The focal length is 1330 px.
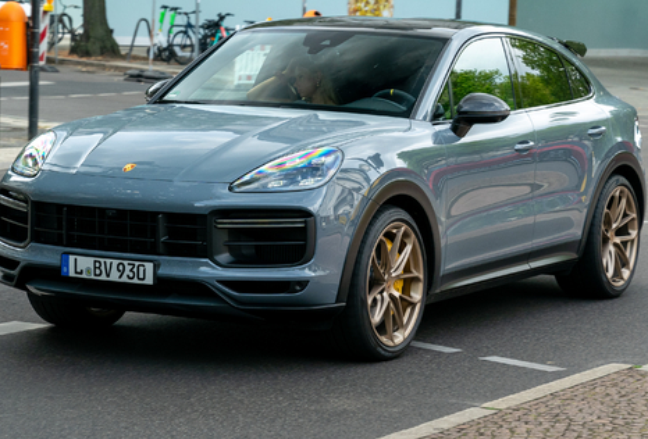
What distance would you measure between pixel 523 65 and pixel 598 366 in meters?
1.98

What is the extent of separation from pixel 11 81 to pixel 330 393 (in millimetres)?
20923

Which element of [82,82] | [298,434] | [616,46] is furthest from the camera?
[616,46]

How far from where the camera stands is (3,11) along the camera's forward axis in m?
17.2

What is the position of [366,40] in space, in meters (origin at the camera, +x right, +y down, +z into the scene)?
(0.22, -0.93, 6.93)

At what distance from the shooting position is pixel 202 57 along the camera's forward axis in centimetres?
748

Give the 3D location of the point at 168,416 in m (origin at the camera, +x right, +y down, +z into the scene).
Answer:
(-0.60, 0.76, 5.14)

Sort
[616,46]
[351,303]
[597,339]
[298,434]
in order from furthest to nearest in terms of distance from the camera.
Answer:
[616,46] → [597,339] → [351,303] → [298,434]

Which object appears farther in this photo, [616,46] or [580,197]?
[616,46]

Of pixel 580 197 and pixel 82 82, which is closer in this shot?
pixel 580 197

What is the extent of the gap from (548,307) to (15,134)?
10.6 metres

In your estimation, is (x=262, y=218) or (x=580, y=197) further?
(x=580, y=197)

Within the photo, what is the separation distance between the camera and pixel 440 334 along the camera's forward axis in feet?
22.7

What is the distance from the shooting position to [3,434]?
16.0 ft

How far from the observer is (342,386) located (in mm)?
5687

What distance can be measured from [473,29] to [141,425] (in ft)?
10.4

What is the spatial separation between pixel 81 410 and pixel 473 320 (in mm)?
2801

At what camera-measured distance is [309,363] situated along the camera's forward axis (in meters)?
6.11

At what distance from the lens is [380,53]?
684 centimetres

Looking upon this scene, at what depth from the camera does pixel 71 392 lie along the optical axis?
548cm

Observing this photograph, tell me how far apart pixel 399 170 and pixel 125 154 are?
125 centimetres

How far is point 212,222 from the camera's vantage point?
220 inches

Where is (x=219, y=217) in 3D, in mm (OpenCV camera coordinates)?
(-442, -9, 5582)
